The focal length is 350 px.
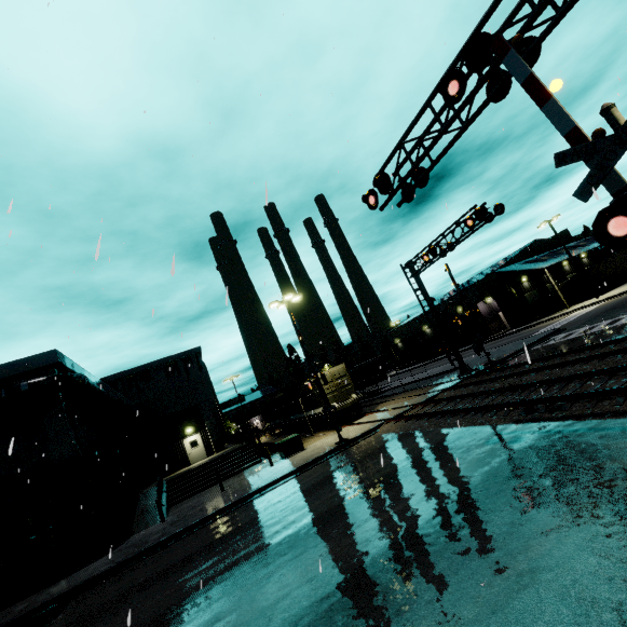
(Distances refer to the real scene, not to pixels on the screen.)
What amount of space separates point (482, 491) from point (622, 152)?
6626 mm

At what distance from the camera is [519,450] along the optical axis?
8.50m

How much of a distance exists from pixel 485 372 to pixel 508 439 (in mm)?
12135

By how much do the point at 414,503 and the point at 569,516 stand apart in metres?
3.48

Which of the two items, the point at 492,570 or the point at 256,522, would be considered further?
the point at 256,522

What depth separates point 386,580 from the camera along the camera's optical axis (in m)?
5.78

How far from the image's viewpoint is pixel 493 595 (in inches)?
177

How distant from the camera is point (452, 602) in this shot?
15.3 feet

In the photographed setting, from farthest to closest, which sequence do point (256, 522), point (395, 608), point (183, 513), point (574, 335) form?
point (574, 335) > point (183, 513) > point (256, 522) > point (395, 608)

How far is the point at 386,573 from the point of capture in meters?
5.96

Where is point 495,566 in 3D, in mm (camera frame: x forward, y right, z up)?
(4996, 2634, -3650)

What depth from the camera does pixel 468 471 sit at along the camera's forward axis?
8617mm

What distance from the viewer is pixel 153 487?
24939 millimetres

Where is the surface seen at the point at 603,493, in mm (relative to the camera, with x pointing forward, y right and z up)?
(5520, 4645, -2888)

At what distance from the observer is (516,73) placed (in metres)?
6.21

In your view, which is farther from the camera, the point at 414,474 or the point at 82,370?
the point at 82,370

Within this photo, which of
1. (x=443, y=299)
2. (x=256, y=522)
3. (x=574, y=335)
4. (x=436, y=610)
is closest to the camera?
(x=436, y=610)

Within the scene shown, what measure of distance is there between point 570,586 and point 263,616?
5.05 meters

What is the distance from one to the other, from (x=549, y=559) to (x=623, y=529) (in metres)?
1.05

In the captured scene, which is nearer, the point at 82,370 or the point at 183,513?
the point at 183,513

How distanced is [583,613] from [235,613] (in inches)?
237

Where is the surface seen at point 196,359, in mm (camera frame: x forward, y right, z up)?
(50320, -16922, -6797)

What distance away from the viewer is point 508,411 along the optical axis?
11.4 meters
